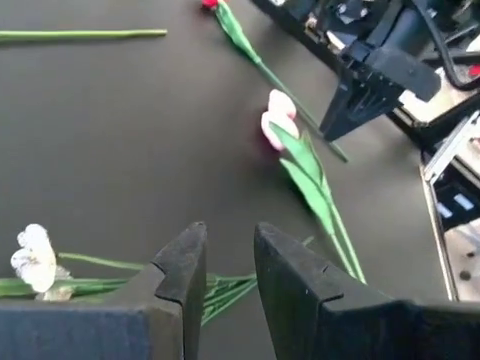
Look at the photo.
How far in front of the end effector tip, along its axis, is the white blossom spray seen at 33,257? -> Approximately 4.6 cm
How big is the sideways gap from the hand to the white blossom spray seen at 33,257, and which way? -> 9.8 cm to the left
